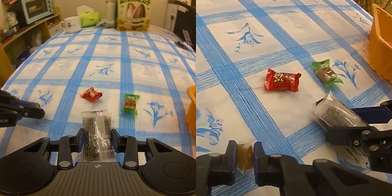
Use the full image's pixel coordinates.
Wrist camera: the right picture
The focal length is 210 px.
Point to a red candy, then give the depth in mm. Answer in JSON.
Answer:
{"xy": [281, 81], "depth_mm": 235}

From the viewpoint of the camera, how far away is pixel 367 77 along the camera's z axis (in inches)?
13.39

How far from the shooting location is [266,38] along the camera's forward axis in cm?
29.6

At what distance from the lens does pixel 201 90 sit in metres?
0.20

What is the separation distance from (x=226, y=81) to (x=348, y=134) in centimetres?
14.0

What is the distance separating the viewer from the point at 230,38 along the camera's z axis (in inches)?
10.57

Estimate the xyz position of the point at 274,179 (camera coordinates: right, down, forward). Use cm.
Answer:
(-0.8, 3.9, 9.4)

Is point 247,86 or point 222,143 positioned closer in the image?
point 222,143

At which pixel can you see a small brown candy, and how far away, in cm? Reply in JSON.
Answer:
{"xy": [244, 158], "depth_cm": 13.3}

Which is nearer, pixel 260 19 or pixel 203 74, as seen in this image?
pixel 203 74

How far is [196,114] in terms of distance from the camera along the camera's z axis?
184 mm

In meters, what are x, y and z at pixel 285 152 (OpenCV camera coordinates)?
(-0.007, 0.053, 0.200)

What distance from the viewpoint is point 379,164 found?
0.15 meters

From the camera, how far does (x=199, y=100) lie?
0.20 meters

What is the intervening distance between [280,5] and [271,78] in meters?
0.21

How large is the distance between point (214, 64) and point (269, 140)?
0.11 m

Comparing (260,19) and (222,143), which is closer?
(222,143)

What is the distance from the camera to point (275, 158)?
0.10 m

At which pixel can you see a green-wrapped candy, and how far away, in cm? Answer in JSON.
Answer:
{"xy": [325, 72], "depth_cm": 27.5}

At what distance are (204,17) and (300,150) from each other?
0.771ft
